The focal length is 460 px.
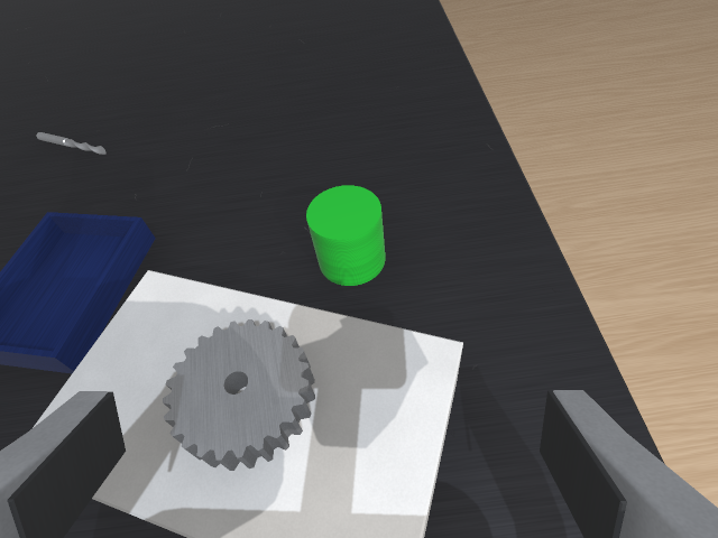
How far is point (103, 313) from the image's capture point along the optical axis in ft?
0.819

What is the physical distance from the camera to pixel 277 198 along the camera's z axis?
0.988 feet

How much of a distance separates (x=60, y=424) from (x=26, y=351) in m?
0.158

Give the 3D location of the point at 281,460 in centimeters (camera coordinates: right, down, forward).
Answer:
(-2.7, 6.7, 15.9)

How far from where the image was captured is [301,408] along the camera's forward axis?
0.160 m

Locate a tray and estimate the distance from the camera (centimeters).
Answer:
(62,286), 26.9 centimeters

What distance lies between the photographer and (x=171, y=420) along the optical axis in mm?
159

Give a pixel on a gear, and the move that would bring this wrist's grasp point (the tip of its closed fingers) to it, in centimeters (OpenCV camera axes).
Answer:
(248, 411), offset (-3.1, 1.1, 4.4)

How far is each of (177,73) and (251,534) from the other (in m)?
0.401

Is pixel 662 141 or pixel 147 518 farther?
pixel 662 141

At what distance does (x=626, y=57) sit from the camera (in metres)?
1.441

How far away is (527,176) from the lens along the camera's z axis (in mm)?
1160

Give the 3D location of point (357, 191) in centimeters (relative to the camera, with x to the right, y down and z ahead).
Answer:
(-0.1, -4.1, 24.1)

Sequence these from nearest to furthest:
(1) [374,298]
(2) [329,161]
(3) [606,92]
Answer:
(1) [374,298] → (2) [329,161] → (3) [606,92]

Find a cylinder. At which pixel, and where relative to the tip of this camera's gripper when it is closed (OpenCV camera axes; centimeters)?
[347, 234], offset (0.2, -5.5, 10.9)

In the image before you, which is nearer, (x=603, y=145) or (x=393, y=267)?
(x=393, y=267)

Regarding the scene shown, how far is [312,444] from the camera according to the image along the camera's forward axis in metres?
0.162

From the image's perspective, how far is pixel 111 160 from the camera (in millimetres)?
345

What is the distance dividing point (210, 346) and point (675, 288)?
1023 millimetres

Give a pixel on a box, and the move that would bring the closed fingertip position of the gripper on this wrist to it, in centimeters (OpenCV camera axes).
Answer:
(323,469), offset (-0.5, 3.1, 4.3)

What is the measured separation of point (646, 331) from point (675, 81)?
0.905 meters
